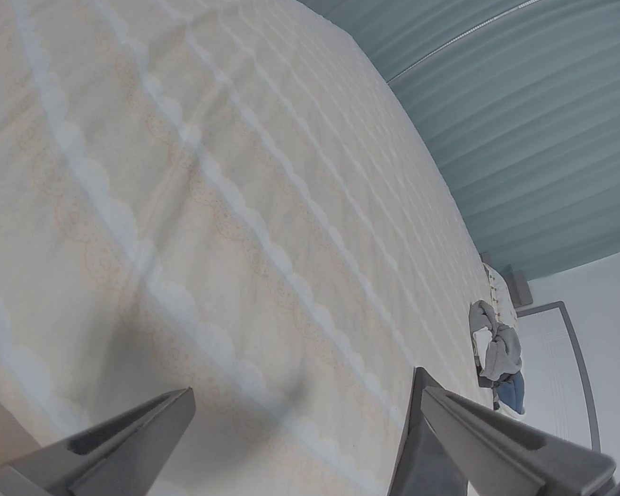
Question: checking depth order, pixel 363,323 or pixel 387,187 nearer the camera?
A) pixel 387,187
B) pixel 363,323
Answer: B)

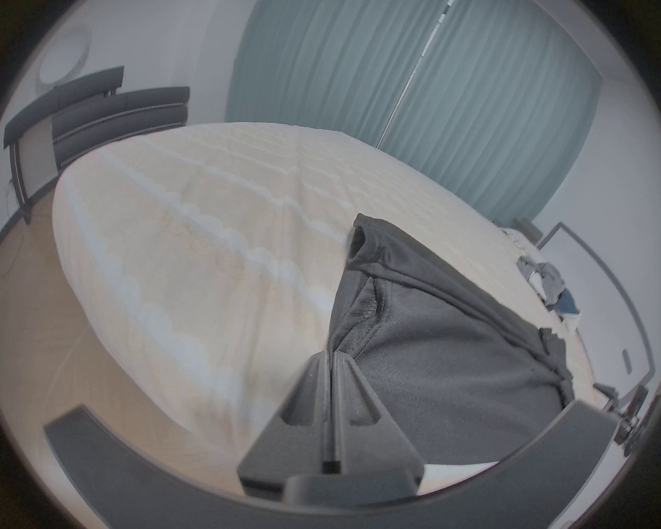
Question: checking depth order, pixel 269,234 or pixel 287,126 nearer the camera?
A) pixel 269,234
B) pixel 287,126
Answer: A)

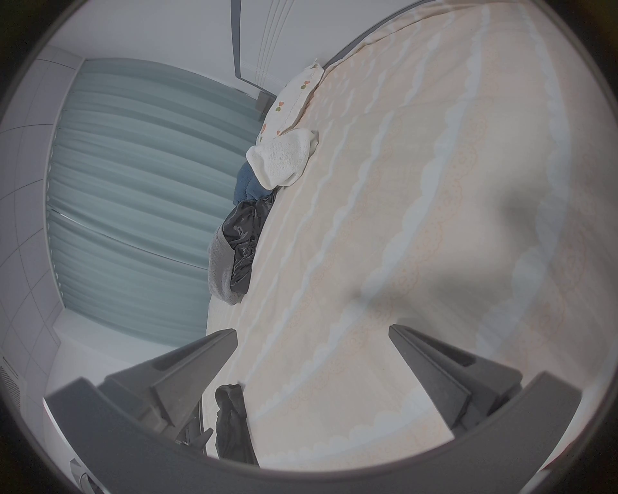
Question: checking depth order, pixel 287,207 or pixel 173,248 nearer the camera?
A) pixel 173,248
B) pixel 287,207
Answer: B)

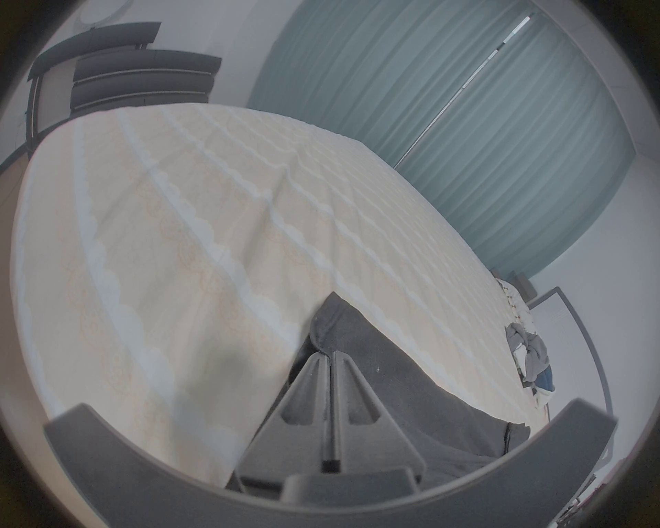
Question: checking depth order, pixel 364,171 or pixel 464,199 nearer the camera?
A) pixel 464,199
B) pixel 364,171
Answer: B)

